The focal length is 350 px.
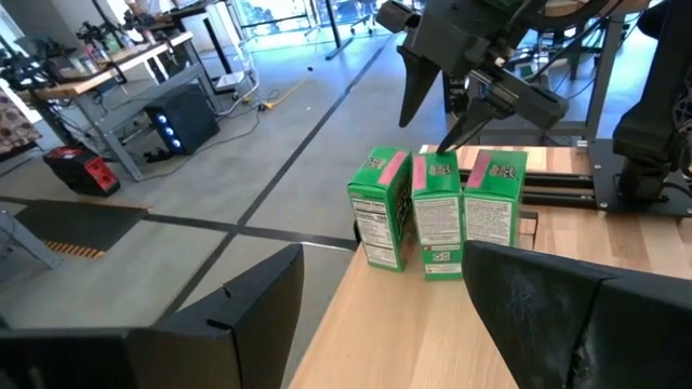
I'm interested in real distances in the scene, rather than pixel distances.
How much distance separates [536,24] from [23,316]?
108.85 inches

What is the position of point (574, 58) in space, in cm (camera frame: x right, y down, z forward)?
(164.5, -101.4, 252.7)

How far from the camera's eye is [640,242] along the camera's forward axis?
0.522 meters

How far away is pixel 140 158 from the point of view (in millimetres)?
3234

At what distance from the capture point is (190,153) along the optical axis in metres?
3.158

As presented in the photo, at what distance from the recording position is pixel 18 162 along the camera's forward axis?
410.5 centimetres

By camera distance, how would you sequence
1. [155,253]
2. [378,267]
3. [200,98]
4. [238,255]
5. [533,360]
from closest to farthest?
[533,360]
[378,267]
[238,255]
[155,253]
[200,98]

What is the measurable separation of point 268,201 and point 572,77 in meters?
2.355

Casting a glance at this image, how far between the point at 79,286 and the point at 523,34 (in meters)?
2.608

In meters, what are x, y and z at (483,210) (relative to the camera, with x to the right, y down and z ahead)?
(0.114, 0.011, 0.296)

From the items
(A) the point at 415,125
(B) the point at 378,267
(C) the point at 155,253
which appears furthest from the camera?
(A) the point at 415,125

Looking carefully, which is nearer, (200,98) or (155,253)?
(155,253)

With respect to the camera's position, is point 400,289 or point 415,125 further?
point 415,125

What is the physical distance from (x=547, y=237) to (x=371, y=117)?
2.507 m

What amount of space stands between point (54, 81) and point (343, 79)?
2.515 meters

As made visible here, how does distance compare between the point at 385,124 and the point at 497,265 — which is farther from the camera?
the point at 385,124

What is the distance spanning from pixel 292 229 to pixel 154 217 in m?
1.162

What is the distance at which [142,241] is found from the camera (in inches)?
90.01

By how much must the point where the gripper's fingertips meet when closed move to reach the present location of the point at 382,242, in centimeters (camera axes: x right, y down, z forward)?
(2.5, 2.9, 26.5)

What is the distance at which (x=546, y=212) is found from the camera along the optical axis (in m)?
0.613

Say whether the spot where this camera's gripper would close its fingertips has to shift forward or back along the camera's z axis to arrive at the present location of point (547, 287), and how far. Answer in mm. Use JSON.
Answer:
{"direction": "back", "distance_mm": 42}

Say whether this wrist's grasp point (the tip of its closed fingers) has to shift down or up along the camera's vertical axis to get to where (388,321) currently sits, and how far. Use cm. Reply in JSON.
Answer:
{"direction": "down", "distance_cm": 10.6}

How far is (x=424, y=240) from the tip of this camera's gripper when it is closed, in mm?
243

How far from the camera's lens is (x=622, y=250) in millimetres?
520

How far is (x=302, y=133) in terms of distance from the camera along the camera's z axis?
300.0 centimetres

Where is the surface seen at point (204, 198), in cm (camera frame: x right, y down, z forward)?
(-104.4, 0.4, 252.8)

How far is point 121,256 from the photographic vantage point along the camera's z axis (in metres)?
2.213
